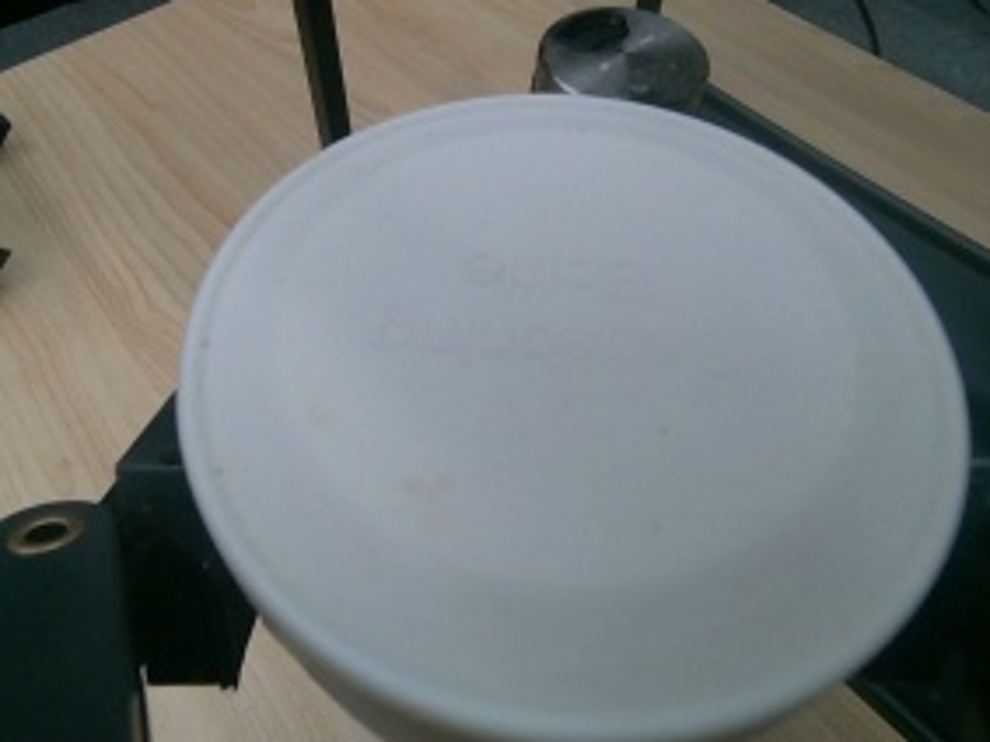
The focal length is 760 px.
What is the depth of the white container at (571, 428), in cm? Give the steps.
True span ≈ 7.3 cm
Edge pixels: (180, 418), (967, 418)
Span in pixels = 967 − 180 = 787 px
Depth = focal length × true span ÷ span in pixels = 760 × 7.3 ÷ 787 = 7.0 cm
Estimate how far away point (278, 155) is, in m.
0.39
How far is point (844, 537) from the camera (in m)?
0.06
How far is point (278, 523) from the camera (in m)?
0.07
